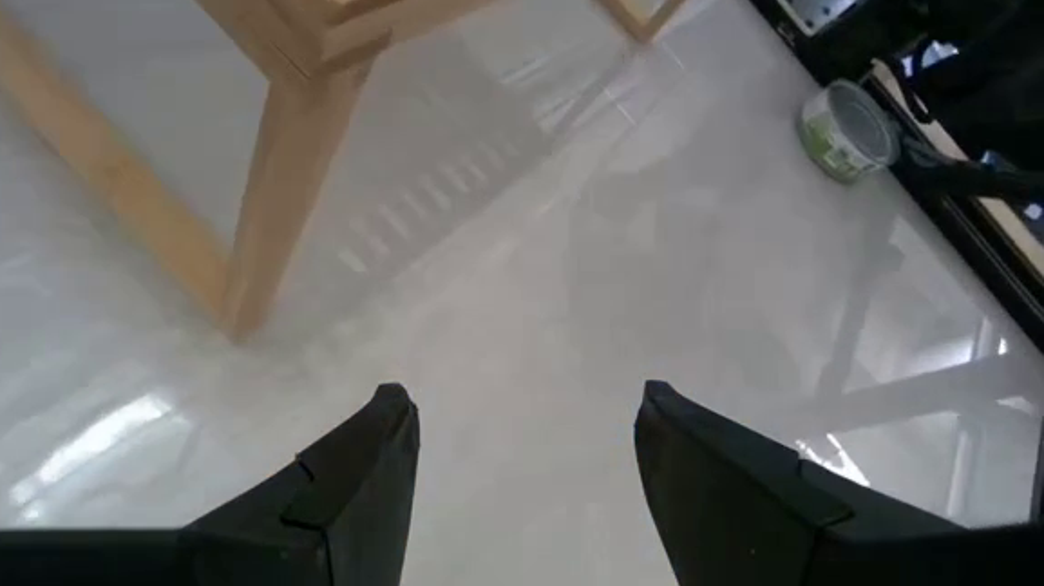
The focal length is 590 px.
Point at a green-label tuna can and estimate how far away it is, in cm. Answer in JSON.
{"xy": [849, 138], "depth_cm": 49.5}
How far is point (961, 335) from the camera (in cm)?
50.6
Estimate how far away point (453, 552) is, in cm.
24.5
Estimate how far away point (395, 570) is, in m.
0.09
